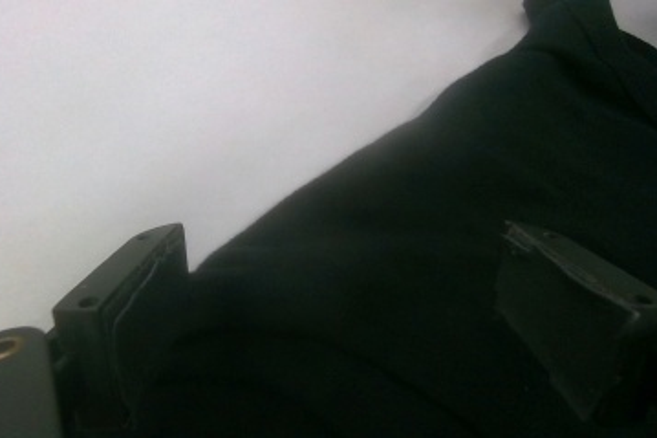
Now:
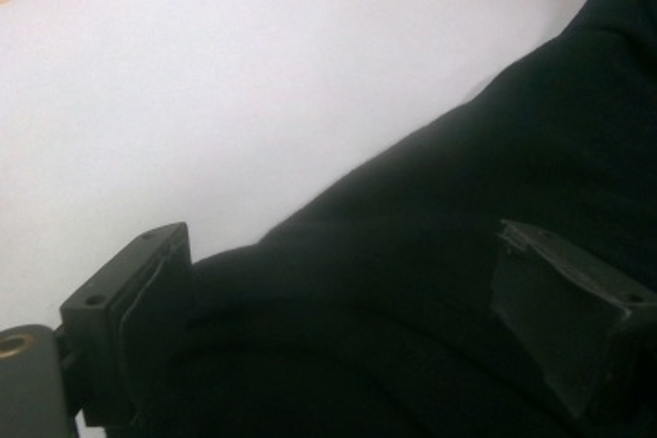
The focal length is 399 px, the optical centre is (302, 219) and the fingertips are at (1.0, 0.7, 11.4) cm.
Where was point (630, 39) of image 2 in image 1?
[564, 60]
